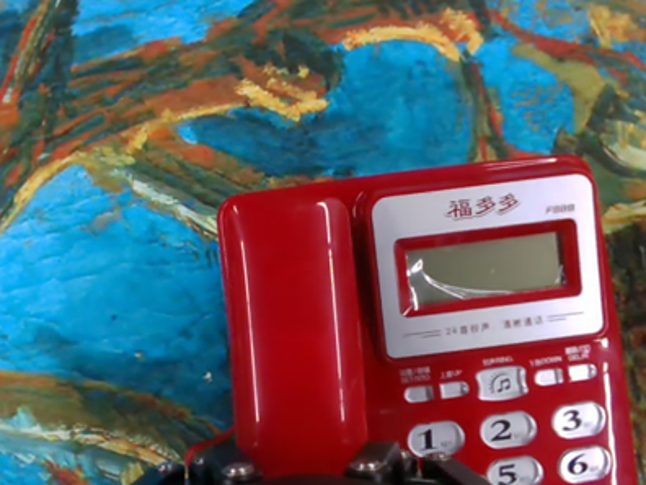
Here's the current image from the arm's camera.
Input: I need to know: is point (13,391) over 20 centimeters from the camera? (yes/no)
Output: Yes
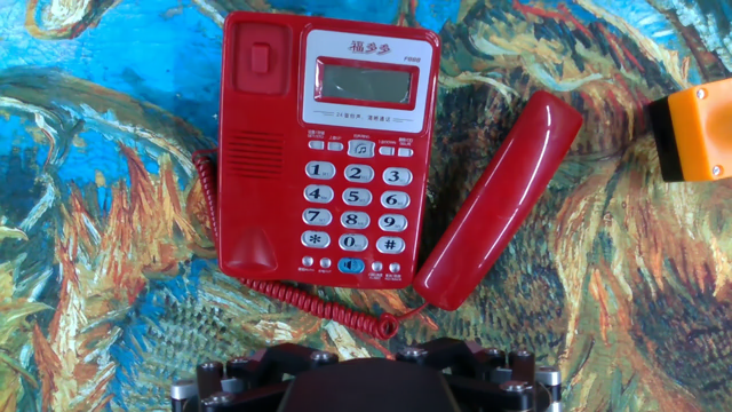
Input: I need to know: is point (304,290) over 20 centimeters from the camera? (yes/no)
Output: Yes
